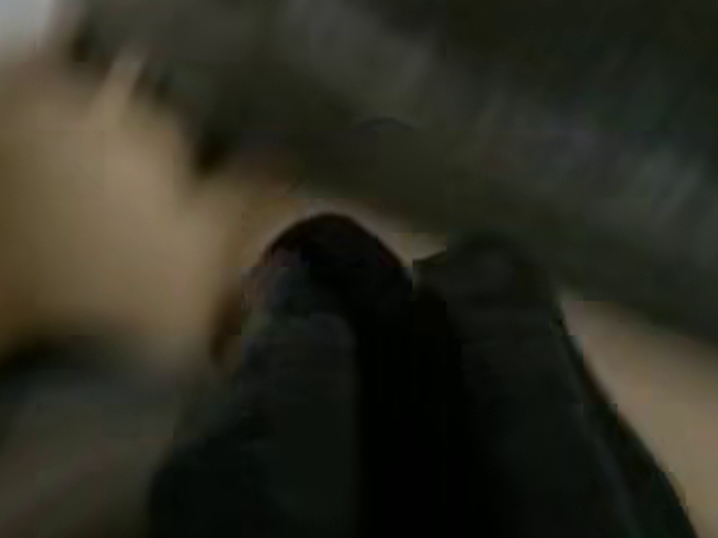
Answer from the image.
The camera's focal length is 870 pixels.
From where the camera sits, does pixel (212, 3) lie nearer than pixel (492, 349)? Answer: No
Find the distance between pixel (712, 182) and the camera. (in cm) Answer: Approx. 28.7 centimeters
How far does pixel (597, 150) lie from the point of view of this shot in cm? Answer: Approx. 29.4 centimeters
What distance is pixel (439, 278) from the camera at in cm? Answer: Approx. 7.9 centimeters
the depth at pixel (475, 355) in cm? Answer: Approx. 6.9 centimeters
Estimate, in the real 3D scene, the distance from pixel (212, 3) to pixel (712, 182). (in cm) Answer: Approx. 17.5 centimeters
